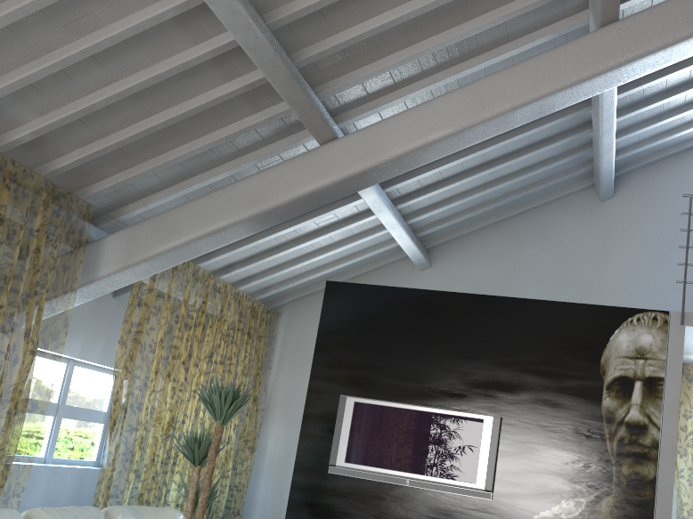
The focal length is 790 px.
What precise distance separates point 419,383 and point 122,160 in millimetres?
2874

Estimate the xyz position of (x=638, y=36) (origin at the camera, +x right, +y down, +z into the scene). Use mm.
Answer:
(1847, -1409, 4994)

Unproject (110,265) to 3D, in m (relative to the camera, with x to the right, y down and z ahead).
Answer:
(-1.69, 0.05, 5.72)

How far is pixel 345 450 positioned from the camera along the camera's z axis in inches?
252

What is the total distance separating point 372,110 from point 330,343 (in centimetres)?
211

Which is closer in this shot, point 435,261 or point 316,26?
point 316,26

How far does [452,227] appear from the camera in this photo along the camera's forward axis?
8.27 meters

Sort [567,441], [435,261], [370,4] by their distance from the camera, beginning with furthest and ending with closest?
[435,261] > [567,441] > [370,4]

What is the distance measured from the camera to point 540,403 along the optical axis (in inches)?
239

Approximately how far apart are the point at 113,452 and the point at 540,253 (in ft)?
34.8

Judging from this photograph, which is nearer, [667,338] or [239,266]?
[667,338]

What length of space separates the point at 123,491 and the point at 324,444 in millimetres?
6279

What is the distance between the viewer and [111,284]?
19.2 ft

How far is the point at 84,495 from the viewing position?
7.17 meters

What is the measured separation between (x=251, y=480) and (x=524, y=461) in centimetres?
345

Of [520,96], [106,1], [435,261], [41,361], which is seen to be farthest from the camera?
[41,361]

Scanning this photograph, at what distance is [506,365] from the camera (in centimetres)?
624

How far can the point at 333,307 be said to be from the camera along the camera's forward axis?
6838mm

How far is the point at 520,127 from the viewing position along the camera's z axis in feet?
21.8

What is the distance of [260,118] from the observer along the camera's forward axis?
5.39 meters

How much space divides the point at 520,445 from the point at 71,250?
6.83 metres

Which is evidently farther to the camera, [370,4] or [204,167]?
[204,167]

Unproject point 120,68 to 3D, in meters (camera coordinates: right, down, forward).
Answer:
(-1.30, -1.10, 4.64)
